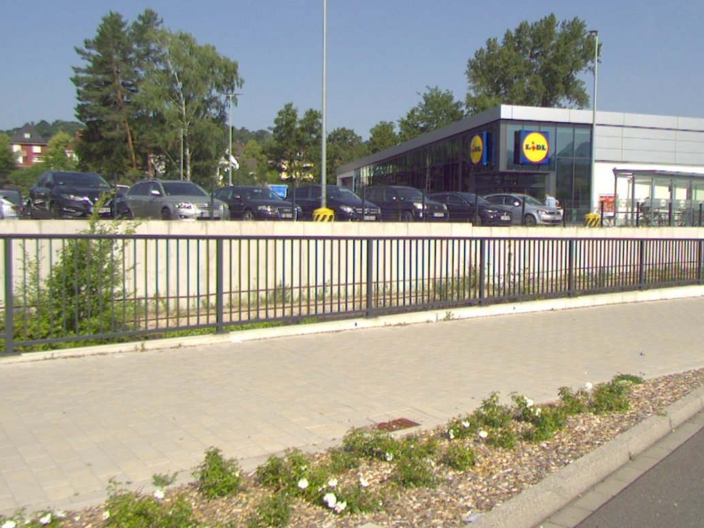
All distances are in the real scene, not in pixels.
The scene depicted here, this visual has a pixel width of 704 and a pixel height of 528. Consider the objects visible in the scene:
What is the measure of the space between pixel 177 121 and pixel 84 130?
1097cm

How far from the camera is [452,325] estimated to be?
399 inches

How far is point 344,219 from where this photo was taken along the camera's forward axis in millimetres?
21870

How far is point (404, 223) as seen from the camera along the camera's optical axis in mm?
21711

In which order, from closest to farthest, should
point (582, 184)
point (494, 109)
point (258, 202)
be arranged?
point (258, 202), point (494, 109), point (582, 184)

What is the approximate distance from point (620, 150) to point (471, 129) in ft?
30.7

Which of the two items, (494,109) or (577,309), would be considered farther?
(494,109)

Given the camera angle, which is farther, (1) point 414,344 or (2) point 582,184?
(2) point 582,184

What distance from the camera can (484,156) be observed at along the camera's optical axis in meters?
41.1

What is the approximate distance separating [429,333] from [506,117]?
32.9 metres

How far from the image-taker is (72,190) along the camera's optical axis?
51.4 feet

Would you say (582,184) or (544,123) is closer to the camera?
(544,123)

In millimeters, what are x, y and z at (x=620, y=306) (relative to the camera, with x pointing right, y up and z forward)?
(5111, -775, 12824)

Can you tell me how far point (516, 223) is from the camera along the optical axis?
25.1 m

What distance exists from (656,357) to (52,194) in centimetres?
1301

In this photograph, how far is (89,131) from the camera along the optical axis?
79.7 metres

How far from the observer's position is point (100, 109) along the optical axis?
73.6 metres

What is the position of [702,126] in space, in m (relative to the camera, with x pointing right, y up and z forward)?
(23.09, 8.73, 43.79)

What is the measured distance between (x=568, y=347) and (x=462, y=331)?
5.20 ft

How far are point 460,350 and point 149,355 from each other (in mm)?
3655

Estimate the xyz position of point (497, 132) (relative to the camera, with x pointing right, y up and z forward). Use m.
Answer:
(8.79, 7.58, 40.24)

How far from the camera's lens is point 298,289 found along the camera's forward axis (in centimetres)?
1945

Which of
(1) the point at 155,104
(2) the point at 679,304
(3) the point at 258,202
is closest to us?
(2) the point at 679,304
